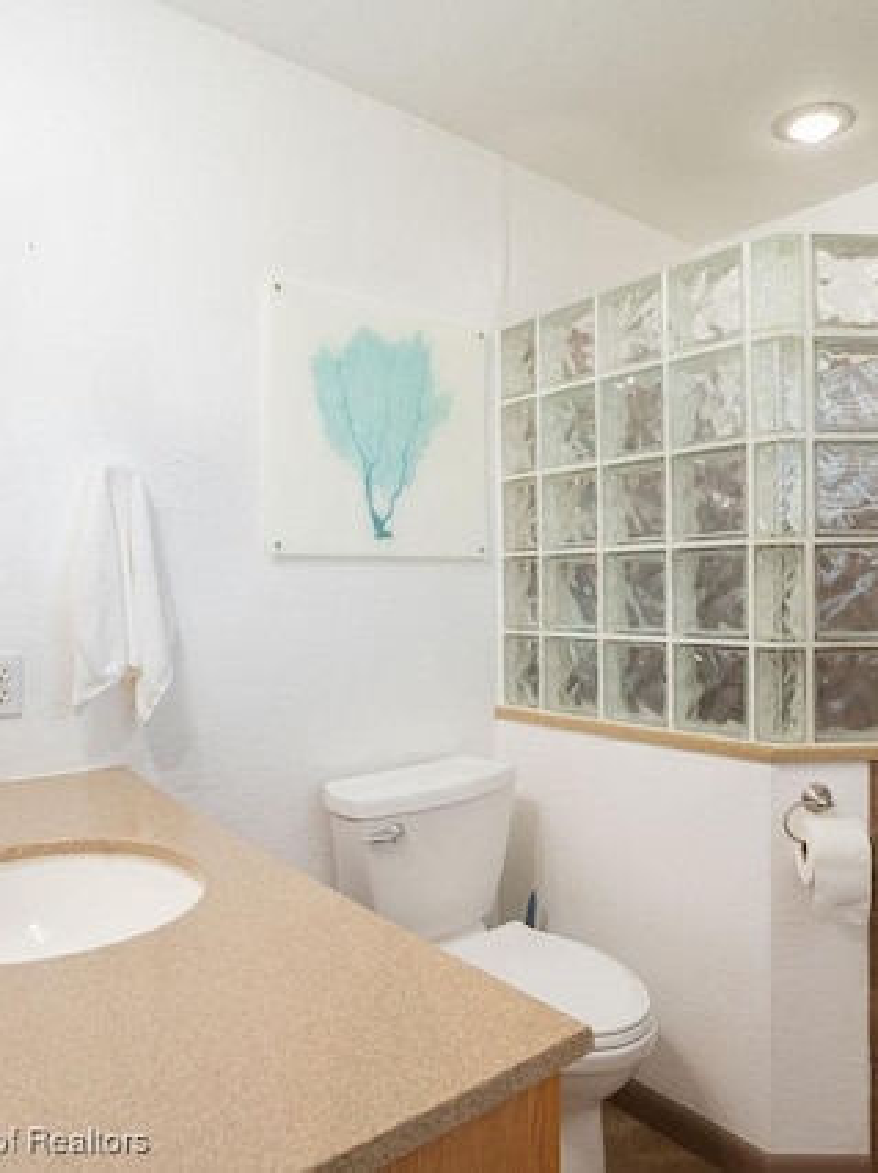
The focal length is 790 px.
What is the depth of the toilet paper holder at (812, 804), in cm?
152.3
